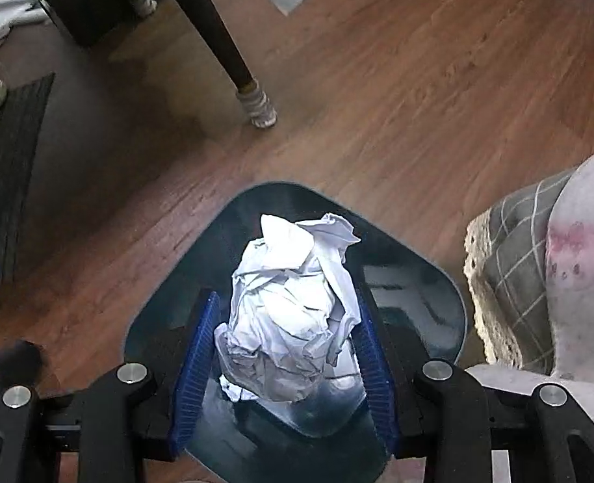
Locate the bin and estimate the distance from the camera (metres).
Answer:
(422, 294), 0.328 metres

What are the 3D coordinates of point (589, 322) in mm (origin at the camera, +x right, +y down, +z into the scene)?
(162, 51, 176)

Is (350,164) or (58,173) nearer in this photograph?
(350,164)

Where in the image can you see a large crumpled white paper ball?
(292, 313)

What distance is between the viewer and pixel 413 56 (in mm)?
725

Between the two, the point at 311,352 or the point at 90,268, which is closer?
the point at 311,352

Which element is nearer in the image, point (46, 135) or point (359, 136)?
point (359, 136)

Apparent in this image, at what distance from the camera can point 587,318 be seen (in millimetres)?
177

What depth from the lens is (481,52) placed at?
71.5 cm

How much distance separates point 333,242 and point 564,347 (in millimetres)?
170

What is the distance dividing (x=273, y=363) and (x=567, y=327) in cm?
18.3

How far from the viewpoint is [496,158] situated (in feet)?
2.056

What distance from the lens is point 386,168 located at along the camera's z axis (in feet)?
2.108

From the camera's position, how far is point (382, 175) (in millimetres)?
638

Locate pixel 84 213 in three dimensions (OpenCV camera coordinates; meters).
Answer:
(-0.395, -0.043, 0.670)

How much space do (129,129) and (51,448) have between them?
2.523ft

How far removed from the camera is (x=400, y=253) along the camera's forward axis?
311mm

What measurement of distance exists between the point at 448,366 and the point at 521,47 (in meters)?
0.907

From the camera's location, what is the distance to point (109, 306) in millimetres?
601
